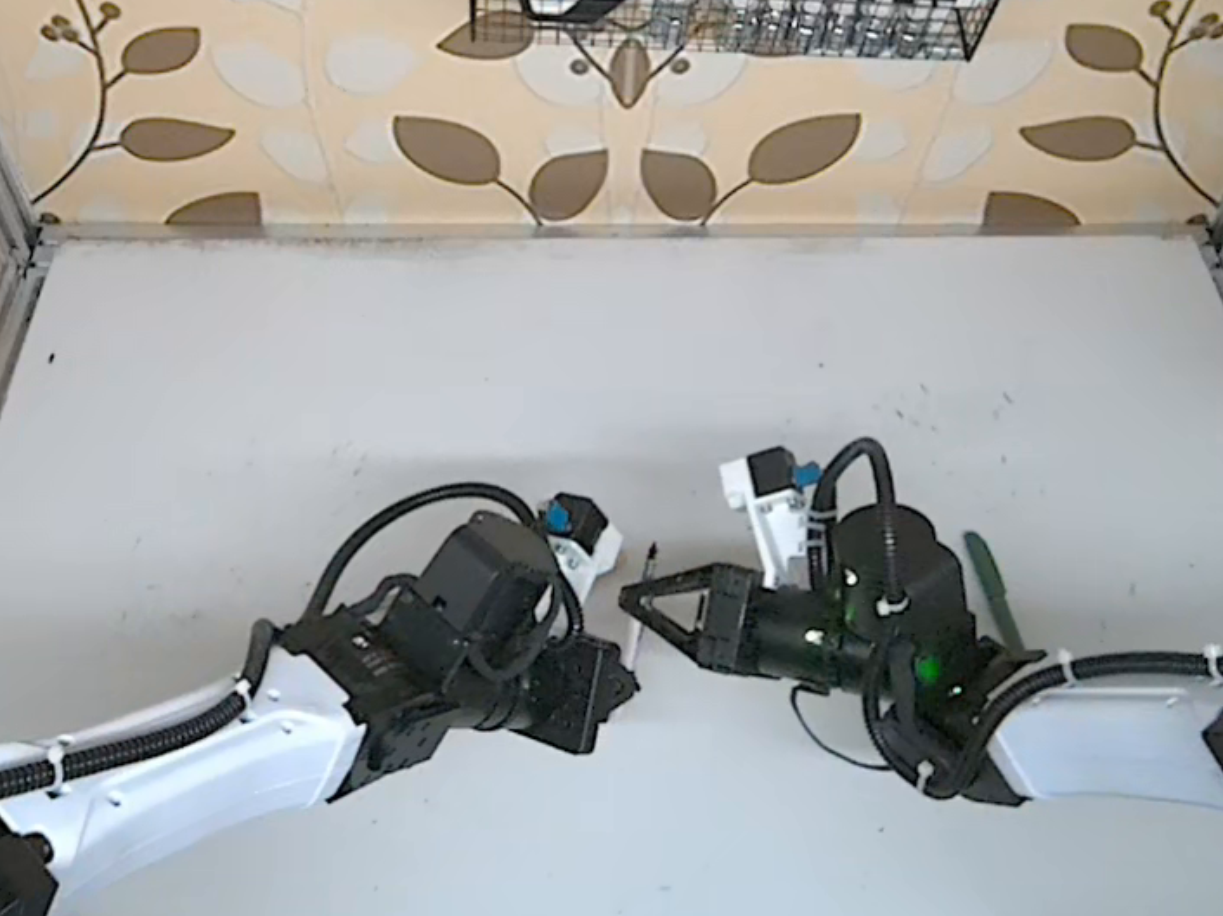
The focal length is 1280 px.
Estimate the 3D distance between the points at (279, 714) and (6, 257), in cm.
84.5
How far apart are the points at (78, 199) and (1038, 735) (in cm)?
98.5
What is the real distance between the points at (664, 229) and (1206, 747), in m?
0.82
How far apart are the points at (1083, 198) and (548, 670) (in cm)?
77.9
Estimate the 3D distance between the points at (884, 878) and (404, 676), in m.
0.42
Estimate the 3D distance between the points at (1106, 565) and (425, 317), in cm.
62.2
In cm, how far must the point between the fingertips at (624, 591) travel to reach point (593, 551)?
9.2
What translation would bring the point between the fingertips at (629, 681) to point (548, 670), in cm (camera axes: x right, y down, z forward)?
-5.4, -3.1, -10.0
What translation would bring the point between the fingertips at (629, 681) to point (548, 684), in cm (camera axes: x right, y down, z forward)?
-5.4, -2.4, -10.4
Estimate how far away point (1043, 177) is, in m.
1.20
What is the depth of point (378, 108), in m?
1.16
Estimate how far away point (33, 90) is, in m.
1.14
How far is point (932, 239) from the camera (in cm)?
122.3
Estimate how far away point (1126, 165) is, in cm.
119.4
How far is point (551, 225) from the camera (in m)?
1.27
